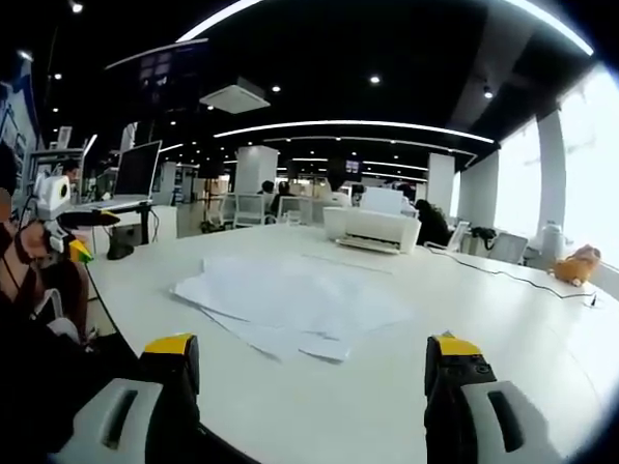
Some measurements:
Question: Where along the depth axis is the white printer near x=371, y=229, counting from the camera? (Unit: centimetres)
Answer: roughly 90.9 centimetres

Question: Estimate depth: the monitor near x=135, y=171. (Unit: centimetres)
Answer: roughly 68.2 centimetres

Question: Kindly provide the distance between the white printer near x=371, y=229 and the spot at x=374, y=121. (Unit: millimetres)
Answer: roughly 3656 millimetres

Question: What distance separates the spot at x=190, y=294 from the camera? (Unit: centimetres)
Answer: roughly 32.9 centimetres

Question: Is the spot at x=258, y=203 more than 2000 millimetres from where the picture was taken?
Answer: yes

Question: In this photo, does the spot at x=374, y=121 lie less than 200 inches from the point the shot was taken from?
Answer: yes

